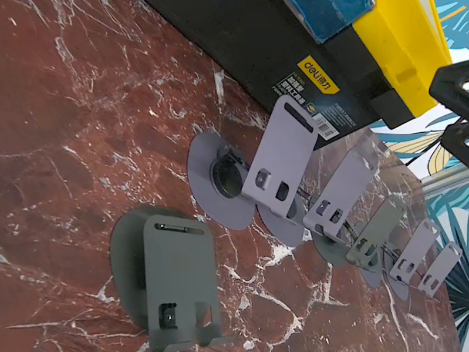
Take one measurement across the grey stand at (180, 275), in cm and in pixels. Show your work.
Real size ≈ 6.7 cm
Edge pixels: (116, 286), (215, 269)
Size in the image = sqrt((215 - 116)^2 + (286 - 269)^2) = 100 px
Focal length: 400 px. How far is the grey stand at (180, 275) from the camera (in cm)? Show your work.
Depth = focal length * real size / size in the image = 400 * 6.7 / 100 = 26.8 cm
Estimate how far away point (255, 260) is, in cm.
35.8
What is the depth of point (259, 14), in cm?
34.4
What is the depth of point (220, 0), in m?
0.334
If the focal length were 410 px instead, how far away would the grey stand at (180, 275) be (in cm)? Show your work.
Depth = focal length * real size / size in the image = 410 * 6.7 / 100 = 27.5 cm
